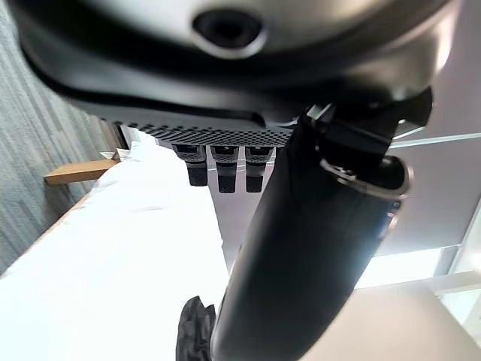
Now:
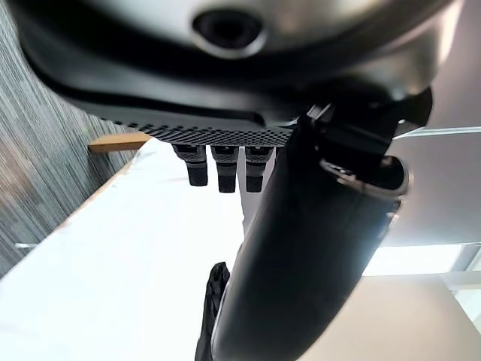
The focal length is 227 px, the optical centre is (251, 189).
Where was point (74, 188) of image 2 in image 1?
[27, 226]
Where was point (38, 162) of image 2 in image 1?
out of view
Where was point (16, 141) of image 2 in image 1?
out of view
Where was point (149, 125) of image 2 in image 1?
on the gripper
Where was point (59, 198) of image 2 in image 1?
[10, 239]
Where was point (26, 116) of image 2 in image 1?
out of view
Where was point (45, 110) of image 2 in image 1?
out of view
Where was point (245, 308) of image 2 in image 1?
on the gripper
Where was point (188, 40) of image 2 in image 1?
on the gripper
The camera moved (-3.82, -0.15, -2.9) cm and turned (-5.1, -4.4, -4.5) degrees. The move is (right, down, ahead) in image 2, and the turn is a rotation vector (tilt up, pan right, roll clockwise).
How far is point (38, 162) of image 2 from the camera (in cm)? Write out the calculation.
In image 1: out of view, so can't triangulate
Estimated depth ≈ 75.9 cm
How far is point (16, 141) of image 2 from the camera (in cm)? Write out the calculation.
In image 1: out of view, so can't triangulate
Estimated depth ≈ 69.5 cm
